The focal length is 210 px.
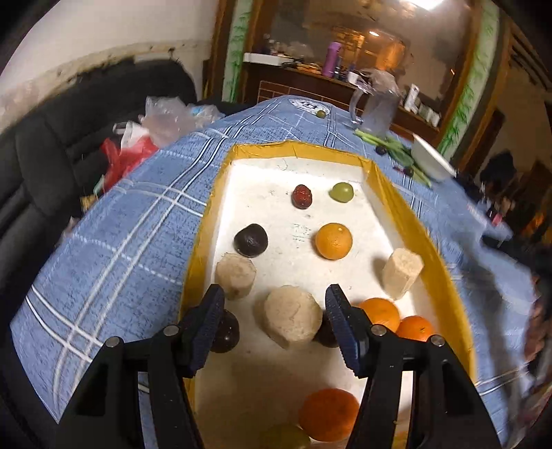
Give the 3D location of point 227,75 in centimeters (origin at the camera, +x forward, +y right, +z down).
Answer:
(116.6, -33.4, -110.8)

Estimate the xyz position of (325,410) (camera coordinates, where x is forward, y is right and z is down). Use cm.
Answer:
(8.0, 2.7, 9.3)

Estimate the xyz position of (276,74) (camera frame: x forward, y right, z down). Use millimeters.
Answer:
(965, 8, -898)

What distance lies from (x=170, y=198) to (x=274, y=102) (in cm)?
45.3

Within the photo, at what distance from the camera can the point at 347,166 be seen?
257 mm

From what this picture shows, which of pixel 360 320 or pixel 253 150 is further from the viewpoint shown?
pixel 253 150

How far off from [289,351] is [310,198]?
150 millimetres

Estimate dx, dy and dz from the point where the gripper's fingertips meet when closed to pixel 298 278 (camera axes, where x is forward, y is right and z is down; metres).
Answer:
(0.036, 0.019, 0.002)

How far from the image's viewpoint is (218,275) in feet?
0.45

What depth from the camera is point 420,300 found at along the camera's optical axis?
149 mm

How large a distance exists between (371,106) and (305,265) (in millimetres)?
460

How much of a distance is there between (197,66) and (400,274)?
1.71 metres

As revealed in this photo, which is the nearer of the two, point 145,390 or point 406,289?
point 145,390

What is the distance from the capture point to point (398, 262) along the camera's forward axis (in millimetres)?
155

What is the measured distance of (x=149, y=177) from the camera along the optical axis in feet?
0.66

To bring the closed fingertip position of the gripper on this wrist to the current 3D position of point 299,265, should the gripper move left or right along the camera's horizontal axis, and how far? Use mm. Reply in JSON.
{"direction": "right", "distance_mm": 21}

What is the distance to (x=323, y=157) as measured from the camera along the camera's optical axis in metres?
0.25

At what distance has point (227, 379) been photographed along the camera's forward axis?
0.342ft

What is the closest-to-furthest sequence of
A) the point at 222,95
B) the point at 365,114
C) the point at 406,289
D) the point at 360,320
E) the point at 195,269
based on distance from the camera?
the point at 360,320, the point at 195,269, the point at 406,289, the point at 365,114, the point at 222,95

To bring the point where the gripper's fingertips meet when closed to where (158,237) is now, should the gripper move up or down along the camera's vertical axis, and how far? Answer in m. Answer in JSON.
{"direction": "up", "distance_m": 0.031}

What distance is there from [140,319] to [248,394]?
8.5cm

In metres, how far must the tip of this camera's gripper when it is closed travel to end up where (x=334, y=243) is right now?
0.07

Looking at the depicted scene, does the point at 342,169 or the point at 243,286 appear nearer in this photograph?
the point at 243,286

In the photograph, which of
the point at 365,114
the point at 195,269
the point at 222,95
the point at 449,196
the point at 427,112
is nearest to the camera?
the point at 195,269

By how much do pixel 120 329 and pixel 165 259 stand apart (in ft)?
0.21

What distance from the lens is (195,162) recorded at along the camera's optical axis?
0.23m

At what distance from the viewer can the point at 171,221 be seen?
6.73 inches
